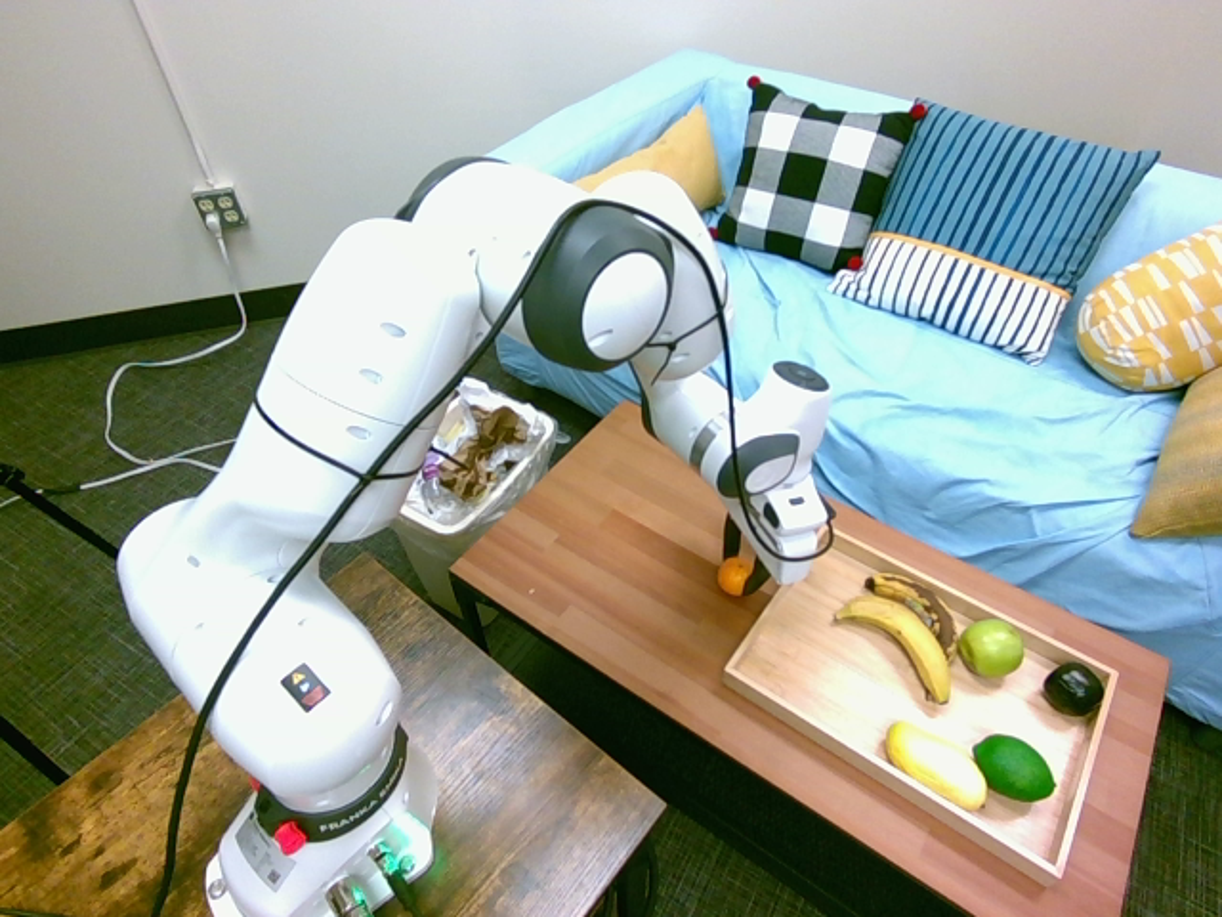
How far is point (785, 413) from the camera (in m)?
0.847
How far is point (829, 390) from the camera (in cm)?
86.9
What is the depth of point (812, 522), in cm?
92.1
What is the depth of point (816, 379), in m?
0.869
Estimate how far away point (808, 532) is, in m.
0.936
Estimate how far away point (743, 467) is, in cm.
82.5
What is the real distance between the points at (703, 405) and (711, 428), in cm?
3.2
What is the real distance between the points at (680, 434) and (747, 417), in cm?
7.8
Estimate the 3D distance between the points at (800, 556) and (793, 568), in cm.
1.8
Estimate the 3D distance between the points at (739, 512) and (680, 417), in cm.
22.0
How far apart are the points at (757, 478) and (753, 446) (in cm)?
3.7
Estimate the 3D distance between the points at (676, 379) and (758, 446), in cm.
19.8
